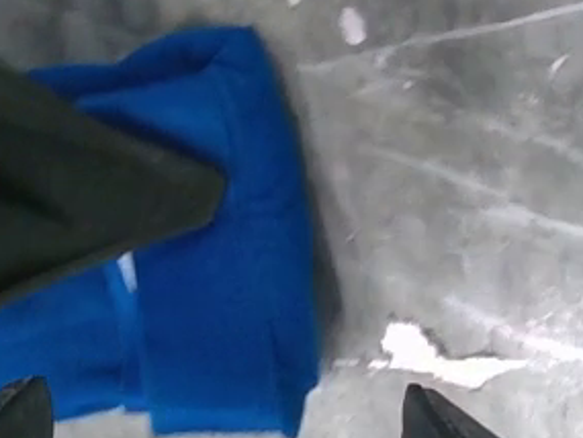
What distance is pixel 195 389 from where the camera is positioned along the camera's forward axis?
199 mm

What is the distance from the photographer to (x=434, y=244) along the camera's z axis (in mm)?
215

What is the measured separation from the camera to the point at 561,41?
19.5 cm

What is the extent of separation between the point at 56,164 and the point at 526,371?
0.398 feet

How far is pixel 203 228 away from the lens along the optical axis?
212 mm

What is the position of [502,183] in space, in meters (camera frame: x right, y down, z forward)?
(0.048, -0.008, 0.207)

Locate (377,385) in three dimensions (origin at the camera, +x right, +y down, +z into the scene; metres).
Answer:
(0.022, 0.044, 0.230)

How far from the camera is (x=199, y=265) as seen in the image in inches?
8.26

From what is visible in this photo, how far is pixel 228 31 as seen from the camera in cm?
21.7

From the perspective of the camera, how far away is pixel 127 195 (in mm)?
201

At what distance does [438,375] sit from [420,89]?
72mm

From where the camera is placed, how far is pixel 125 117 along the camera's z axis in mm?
207

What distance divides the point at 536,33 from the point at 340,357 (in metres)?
0.093

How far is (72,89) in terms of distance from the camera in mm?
221

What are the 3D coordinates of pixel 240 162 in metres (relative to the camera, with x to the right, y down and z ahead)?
(-0.012, -0.013, 0.211)

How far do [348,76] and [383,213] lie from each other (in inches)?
1.33

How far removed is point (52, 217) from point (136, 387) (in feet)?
0.193
